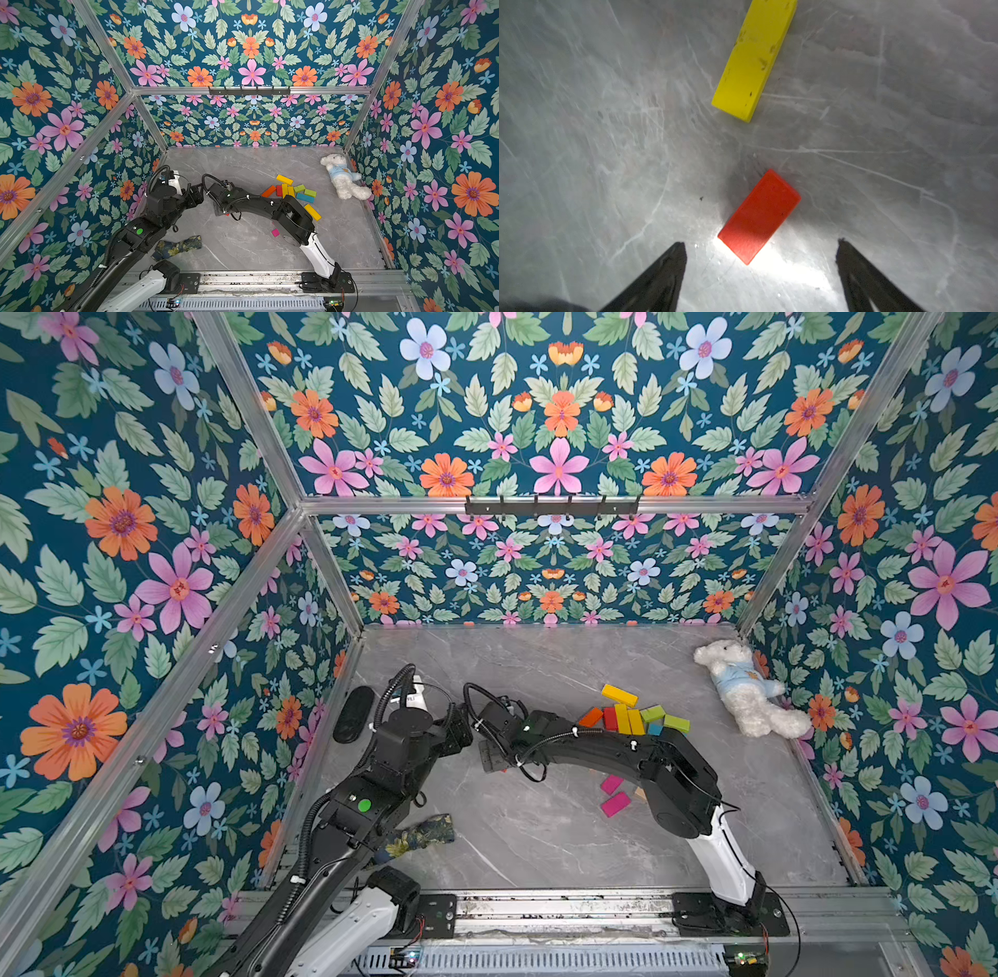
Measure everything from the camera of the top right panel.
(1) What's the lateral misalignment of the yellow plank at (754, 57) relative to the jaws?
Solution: Left by 0.1 cm.
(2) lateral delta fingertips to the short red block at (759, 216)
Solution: Right by 0.3 cm.
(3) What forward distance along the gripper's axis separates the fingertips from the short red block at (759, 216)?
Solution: 2.7 cm.
